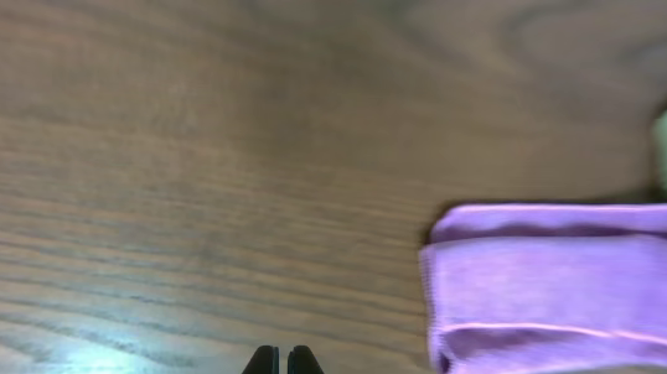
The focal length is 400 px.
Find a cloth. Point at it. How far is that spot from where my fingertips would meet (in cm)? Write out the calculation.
Where the fingertips would meet: at (277, 365), depth: about 9.5 cm
Cloth: at (548, 274), depth: about 29.9 cm
Forward = object depth - fingertip depth = 29.9 - 9.5 = 20.4 cm
Right of the fingertips: about 20.1 cm
Down from the fingertips: about 0.5 cm
Total distance = sqrt(forward^2 + right^2 + down^2) = sqrt(20.4^2 + 20.1^2 + 0.5^2) = 28.6 cm
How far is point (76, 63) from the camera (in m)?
0.24
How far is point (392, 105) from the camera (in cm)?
27.8
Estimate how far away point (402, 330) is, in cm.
28.0
